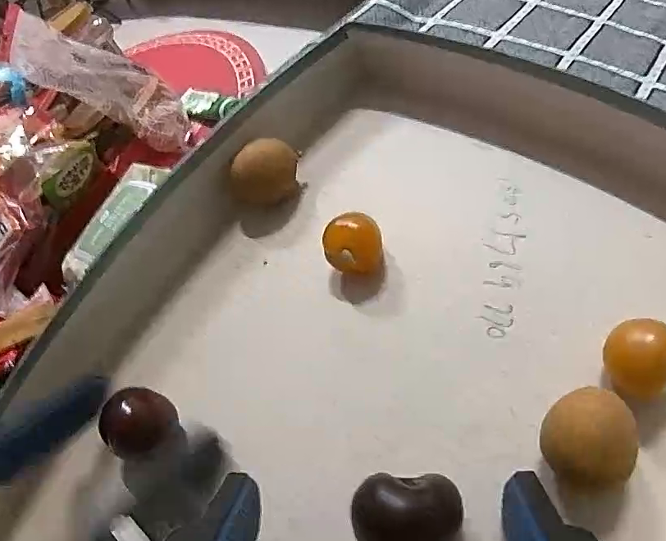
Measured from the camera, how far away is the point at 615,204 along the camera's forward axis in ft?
0.500

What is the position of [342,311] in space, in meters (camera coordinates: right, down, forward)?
(0.003, 0.013, 0.163)

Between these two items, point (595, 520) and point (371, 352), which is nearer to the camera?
point (595, 520)

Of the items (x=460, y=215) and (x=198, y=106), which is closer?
(x=460, y=215)

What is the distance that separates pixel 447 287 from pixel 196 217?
10.0cm

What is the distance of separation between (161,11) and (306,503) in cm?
234.4

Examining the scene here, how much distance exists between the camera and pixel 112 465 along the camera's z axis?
16.2 centimetres

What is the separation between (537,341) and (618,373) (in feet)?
0.090

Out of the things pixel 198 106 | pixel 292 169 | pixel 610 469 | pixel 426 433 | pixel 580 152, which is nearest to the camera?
pixel 610 469

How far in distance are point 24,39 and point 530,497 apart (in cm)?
61.2

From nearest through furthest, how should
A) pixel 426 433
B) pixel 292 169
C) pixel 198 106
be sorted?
pixel 426 433 → pixel 292 169 → pixel 198 106

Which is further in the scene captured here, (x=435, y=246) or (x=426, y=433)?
(x=435, y=246)

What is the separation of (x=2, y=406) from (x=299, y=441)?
11.6 centimetres

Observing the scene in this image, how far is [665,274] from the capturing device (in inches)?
5.27

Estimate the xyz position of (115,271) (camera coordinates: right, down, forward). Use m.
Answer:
(-0.081, -0.002, 0.176)

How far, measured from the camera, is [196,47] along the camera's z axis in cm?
75.2

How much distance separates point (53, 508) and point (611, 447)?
0.641ft

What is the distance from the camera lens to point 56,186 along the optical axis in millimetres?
480

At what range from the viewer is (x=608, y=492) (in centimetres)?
10.8

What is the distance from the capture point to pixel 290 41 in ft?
4.483

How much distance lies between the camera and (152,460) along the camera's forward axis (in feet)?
0.516

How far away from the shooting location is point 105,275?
17.4 centimetres

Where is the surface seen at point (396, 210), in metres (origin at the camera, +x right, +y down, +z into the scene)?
(0.022, -0.022, 0.179)
